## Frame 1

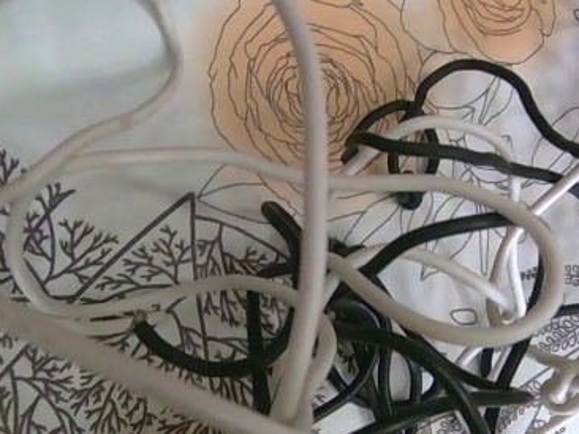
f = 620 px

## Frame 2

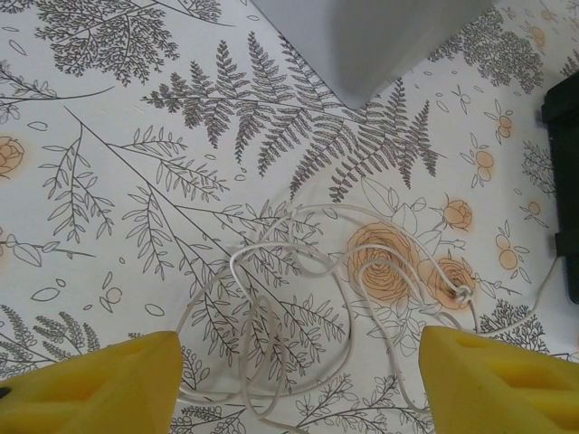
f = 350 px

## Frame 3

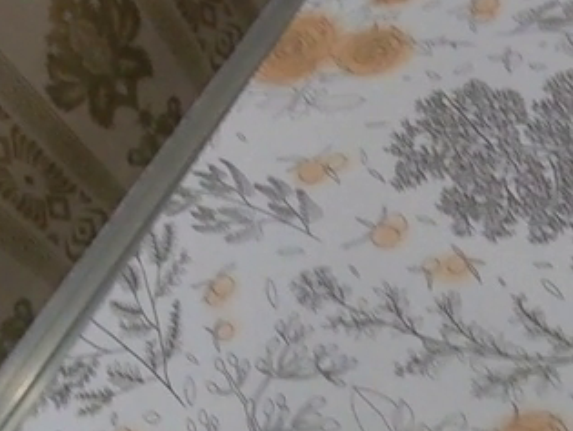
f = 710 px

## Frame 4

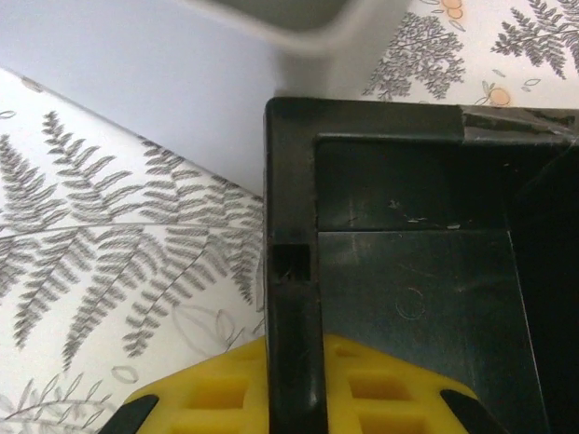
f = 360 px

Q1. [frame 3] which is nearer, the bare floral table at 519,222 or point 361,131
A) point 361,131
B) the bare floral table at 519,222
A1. B

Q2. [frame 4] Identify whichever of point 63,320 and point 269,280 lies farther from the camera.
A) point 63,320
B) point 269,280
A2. A

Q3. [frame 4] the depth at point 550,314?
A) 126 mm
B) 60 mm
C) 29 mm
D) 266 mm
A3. A

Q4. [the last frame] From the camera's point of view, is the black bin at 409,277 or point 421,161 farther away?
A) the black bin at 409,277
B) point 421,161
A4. A

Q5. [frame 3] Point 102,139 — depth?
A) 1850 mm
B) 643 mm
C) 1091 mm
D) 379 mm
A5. D

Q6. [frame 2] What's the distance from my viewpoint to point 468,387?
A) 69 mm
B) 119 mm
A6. A

